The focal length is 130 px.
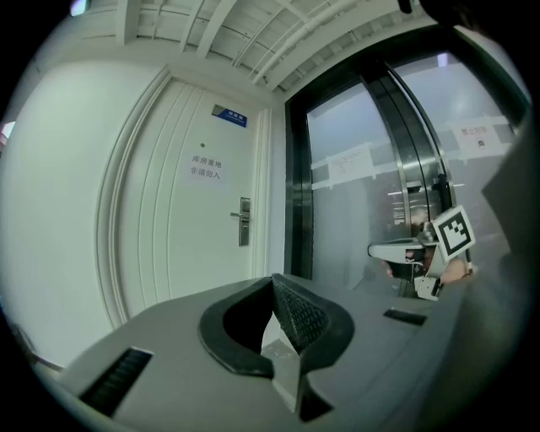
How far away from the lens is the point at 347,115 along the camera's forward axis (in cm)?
84.1

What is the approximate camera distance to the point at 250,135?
97.5 cm

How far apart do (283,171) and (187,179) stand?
2.650 ft

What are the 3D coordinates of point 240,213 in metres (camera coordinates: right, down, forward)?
(-0.223, -0.004, 0.861)

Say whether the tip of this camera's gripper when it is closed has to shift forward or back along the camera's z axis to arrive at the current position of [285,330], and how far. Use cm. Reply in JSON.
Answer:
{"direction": "back", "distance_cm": 2.9}

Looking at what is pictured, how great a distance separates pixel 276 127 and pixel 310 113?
1.495ft

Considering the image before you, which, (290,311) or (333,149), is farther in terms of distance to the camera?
(333,149)

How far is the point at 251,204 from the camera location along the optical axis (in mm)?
925

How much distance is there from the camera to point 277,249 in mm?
1008

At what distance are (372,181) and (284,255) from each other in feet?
2.861

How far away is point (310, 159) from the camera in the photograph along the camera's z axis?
3.680ft

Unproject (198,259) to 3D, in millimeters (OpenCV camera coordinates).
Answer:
(-430, 264, 660)

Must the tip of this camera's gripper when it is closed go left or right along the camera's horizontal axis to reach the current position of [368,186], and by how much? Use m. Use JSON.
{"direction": "right", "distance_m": 0.640}

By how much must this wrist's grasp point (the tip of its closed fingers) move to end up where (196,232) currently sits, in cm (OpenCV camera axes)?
(-45.0, 5.2, 56.0)

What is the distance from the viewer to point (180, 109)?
61.2 centimetres

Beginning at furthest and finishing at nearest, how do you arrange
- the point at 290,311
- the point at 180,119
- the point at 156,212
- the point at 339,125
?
the point at 339,125 > the point at 180,119 > the point at 156,212 > the point at 290,311

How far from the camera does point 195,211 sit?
0.678 m

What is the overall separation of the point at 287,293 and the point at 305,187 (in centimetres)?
113.0

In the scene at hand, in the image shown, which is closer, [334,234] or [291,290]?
[291,290]

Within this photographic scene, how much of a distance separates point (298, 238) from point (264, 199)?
44.7 cm

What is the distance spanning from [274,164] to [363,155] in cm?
71.5

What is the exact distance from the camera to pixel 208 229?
720mm

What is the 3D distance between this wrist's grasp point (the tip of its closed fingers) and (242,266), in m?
0.815

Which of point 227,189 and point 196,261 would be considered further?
point 227,189

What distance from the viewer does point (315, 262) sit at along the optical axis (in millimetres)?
982

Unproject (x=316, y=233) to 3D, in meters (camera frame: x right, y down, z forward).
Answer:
(0.366, 0.156, 1.009)

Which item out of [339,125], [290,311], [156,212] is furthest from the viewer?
[339,125]
